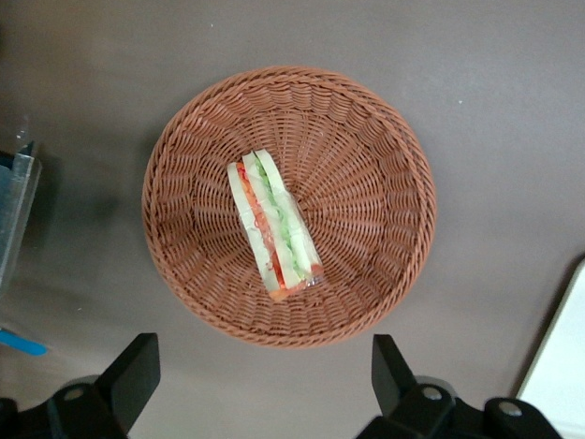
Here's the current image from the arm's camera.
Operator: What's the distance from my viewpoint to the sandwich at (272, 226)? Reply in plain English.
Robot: Roughly 32 cm.
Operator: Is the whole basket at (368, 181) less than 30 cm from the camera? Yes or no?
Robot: No
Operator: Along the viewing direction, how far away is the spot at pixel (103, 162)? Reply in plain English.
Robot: About 41 cm from the camera.
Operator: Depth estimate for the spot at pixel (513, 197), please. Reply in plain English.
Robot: It's roughly 40 cm from the lens.
